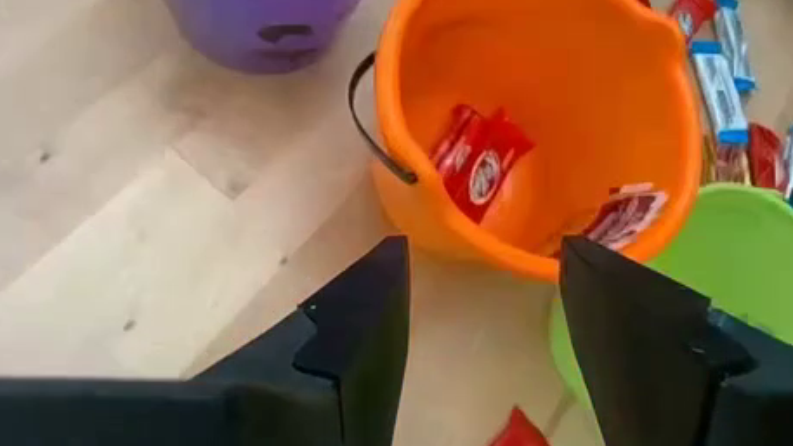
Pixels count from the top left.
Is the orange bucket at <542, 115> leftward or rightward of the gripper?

right

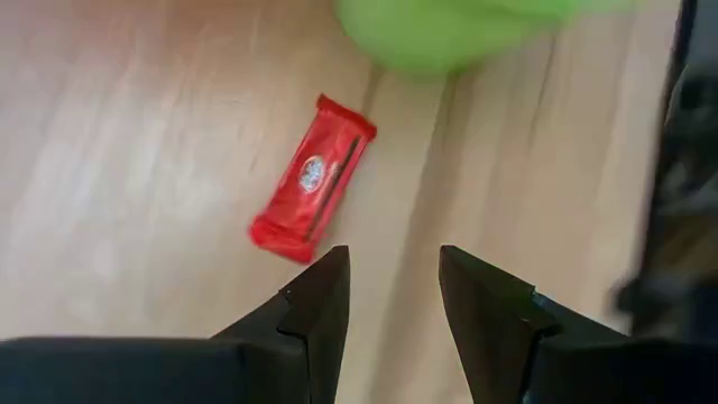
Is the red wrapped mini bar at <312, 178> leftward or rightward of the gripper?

left

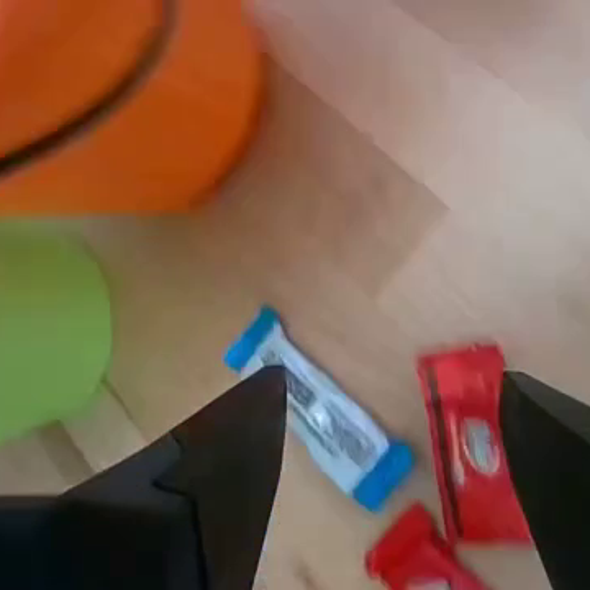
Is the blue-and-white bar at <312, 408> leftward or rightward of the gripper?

left

